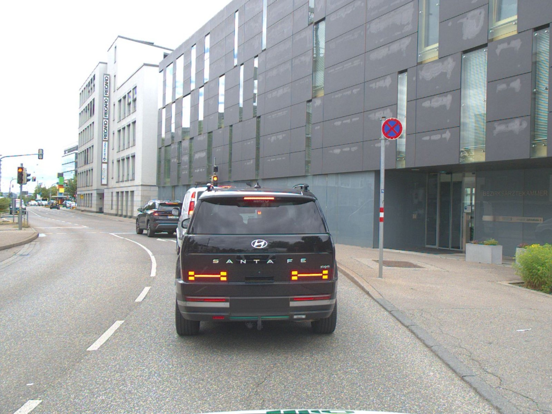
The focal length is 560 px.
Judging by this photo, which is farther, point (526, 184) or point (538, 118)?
point (526, 184)

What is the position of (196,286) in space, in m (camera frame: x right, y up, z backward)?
(-0.82, -0.78, -5.76)

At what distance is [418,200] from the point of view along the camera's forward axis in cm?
2164

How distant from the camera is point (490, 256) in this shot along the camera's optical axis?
616 inches

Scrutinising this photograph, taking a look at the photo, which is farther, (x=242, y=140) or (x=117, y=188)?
(x=117, y=188)

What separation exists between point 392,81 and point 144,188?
3937 centimetres

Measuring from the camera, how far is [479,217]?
19603mm

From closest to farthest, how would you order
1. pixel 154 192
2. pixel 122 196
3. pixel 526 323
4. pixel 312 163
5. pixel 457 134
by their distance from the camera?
pixel 526 323
pixel 457 134
pixel 312 163
pixel 154 192
pixel 122 196

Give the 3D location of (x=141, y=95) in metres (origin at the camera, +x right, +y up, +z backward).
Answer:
(-13.46, 10.61, -55.73)

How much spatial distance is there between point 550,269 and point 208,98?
29.8 m

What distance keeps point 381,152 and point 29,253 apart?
12.5 m

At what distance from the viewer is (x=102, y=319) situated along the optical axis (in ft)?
24.7

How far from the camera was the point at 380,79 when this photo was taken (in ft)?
66.5

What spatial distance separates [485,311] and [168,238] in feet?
61.5

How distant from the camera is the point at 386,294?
9296mm

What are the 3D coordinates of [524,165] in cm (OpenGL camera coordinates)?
(754, 121, -1678)

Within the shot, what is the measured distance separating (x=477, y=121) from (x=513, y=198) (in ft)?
12.0

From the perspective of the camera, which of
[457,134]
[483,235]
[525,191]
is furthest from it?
[483,235]

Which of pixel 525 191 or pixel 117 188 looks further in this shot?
pixel 117 188

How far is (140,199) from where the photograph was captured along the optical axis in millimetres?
55467

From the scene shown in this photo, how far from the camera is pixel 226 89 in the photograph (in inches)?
1356

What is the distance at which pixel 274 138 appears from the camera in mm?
28061

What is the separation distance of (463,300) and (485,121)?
28.4 ft
